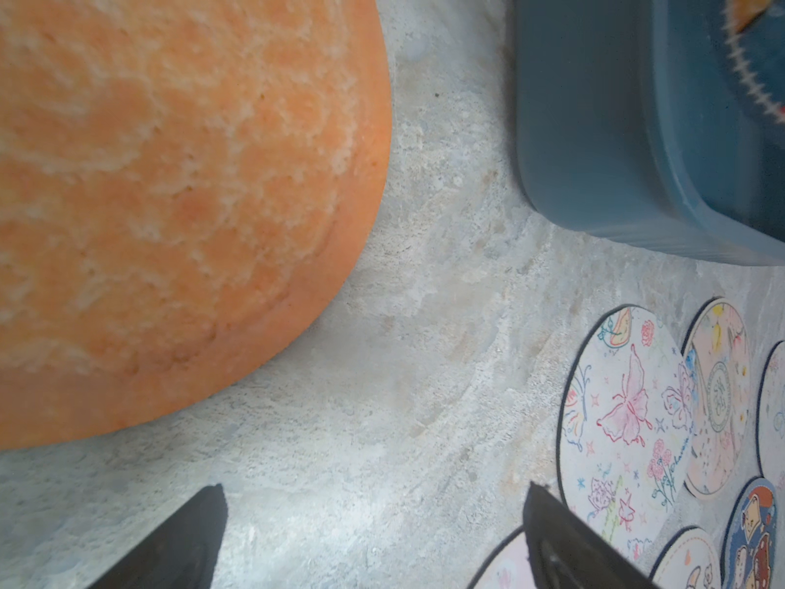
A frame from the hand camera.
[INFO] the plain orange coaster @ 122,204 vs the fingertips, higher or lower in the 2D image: Higher.
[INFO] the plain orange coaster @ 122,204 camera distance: 3.6 inches.
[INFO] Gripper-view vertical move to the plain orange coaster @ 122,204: Up.
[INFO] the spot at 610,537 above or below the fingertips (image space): Below.
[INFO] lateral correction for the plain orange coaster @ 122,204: Left 2.8 inches.
